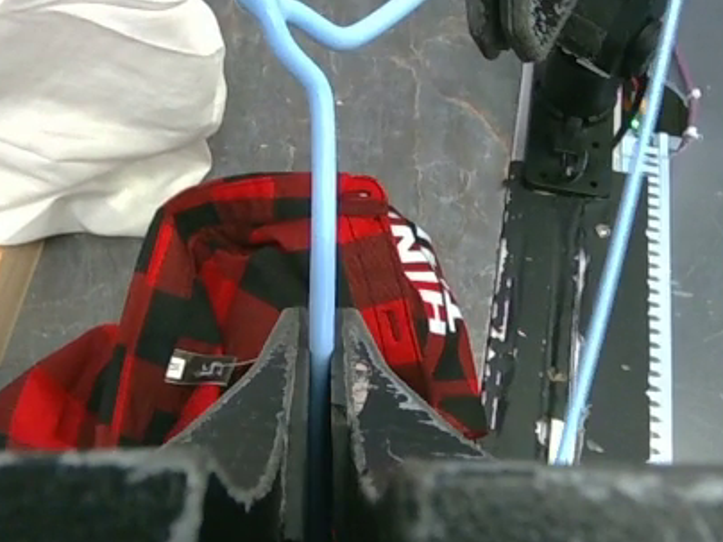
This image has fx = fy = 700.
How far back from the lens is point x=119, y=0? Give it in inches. 13.2 inches
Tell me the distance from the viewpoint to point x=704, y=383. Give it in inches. 19.6 inches
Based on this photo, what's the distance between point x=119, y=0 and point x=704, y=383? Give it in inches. 17.6 inches
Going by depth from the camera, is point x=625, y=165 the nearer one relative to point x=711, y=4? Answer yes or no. yes
